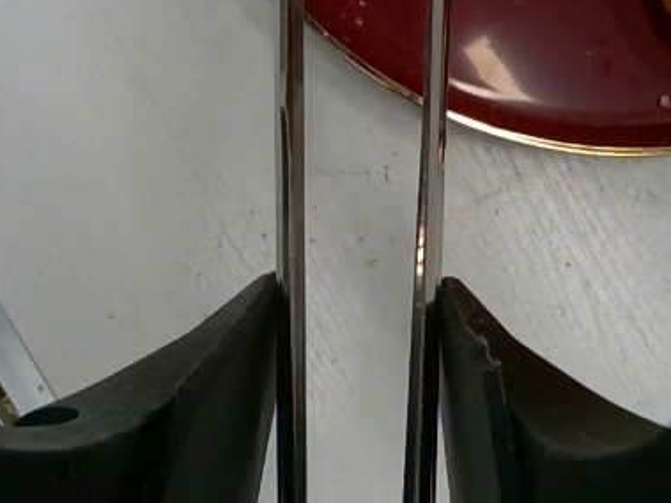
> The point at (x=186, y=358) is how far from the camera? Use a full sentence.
The z-distance from the camera to the point at (x=186, y=358) is 0.100 m.
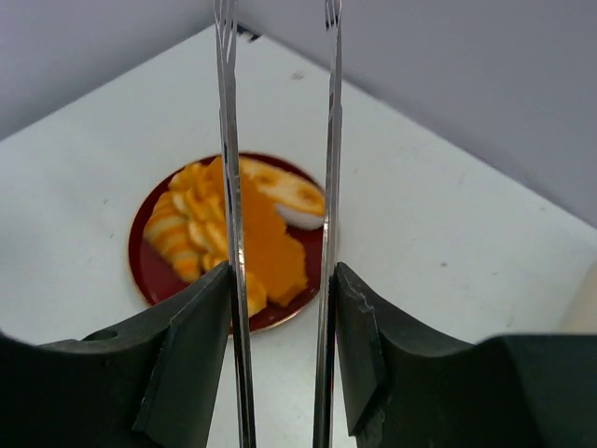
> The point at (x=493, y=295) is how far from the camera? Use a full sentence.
The z-distance from the camera to the point at (x=493, y=295) is 0.507 m.
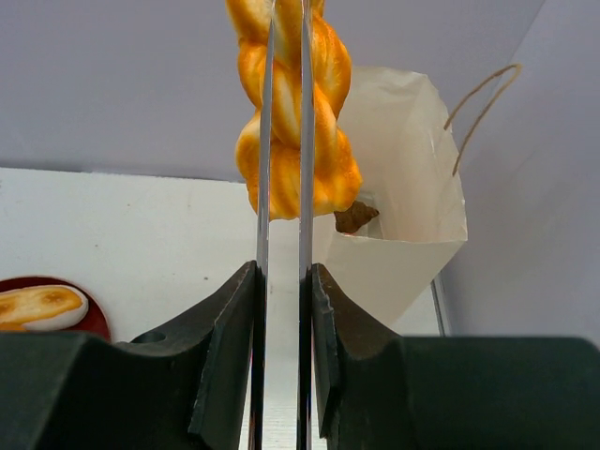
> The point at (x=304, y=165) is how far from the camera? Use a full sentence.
The z-distance from the camera to the point at (x=304, y=165) is 0.152 m.
